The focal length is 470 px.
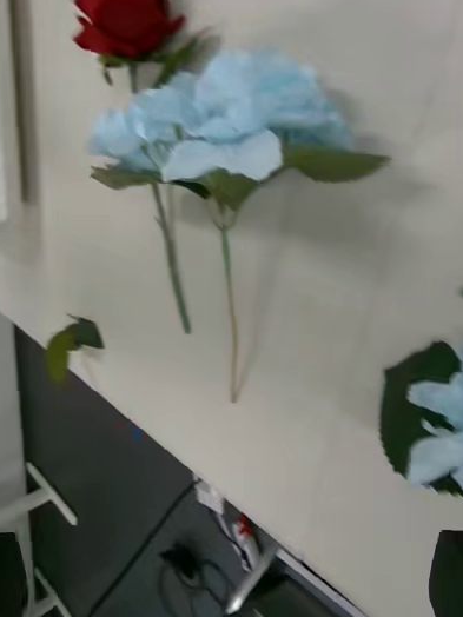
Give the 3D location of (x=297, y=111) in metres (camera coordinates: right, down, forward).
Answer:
(0.036, -0.109, 0.257)

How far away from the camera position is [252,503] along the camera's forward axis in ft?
1.491

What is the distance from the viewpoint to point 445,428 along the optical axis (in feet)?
0.790

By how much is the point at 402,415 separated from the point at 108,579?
291.9 cm

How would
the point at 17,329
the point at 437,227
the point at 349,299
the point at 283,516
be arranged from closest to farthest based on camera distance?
1. the point at 437,227
2. the point at 349,299
3. the point at 283,516
4. the point at 17,329

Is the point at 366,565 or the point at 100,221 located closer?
the point at 366,565

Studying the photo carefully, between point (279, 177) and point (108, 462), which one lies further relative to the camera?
point (108, 462)

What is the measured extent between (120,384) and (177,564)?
5.651 ft

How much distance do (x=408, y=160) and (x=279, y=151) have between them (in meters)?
0.090

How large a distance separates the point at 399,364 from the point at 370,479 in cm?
10.2

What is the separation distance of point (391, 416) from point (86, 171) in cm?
41.6

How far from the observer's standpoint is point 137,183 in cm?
35.3

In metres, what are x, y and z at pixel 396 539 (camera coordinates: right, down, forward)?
(0.126, 0.177, 0.351)

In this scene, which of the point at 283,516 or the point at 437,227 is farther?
the point at 283,516

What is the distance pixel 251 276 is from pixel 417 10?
0.209m

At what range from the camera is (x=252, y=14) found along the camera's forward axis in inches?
13.19

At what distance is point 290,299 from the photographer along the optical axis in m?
0.369

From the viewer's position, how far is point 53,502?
2.857 m

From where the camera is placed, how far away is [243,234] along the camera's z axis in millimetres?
387

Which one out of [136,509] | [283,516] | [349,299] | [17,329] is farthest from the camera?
[17,329]

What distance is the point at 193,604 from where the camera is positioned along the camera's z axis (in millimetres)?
2004

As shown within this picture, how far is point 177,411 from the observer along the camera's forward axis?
50.6cm

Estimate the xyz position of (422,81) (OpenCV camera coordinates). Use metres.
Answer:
(0.110, -0.131, 0.271)
